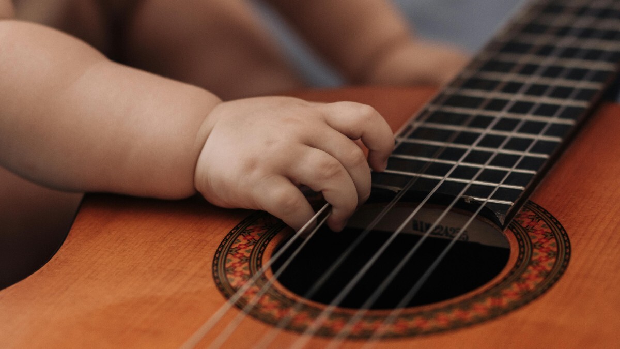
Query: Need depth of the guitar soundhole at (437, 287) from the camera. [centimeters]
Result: 35.1 cm
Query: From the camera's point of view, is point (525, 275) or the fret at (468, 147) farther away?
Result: the fret at (468, 147)
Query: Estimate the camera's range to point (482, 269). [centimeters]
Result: 36.2 cm
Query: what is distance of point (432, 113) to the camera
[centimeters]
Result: 44.2 cm
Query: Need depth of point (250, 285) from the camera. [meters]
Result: 0.336 m
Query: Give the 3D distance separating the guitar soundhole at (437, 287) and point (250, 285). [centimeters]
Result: 6.4 cm
